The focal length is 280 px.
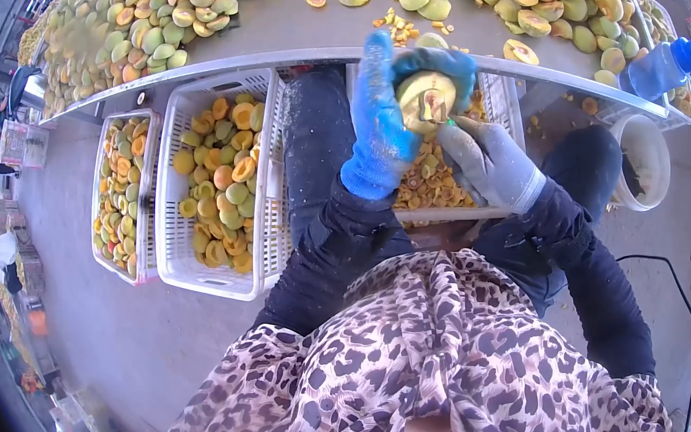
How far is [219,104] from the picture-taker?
0.696 metres

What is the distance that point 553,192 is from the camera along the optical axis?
205 mm

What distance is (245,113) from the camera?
0.650 m

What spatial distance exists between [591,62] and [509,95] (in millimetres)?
198

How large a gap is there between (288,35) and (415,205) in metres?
0.474

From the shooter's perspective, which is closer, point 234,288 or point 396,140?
point 396,140

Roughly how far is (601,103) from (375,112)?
0.932 meters

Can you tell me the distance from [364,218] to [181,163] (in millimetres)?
652

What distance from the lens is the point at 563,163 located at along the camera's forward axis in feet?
1.139

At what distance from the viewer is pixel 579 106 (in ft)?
2.145

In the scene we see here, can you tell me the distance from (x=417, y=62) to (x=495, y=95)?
1.428 feet

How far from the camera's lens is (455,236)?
69.0cm

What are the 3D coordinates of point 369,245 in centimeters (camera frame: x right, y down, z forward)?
(2.5, 3.1, 29.3)

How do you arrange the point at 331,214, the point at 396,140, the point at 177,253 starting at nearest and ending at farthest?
the point at 396,140 → the point at 331,214 → the point at 177,253

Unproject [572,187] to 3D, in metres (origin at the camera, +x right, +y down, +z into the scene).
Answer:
(0.354, -0.036, 0.334)

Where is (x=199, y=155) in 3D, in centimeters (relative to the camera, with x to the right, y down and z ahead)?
(-40.0, -15.2, 67.5)

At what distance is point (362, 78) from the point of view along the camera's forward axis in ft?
0.649

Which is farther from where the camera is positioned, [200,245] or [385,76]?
[200,245]

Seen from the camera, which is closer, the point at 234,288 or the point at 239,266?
the point at 234,288

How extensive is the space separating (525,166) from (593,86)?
29.8cm

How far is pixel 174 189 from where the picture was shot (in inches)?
26.17

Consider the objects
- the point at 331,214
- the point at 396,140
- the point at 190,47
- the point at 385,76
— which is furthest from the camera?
the point at 190,47

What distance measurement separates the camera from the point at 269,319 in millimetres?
276
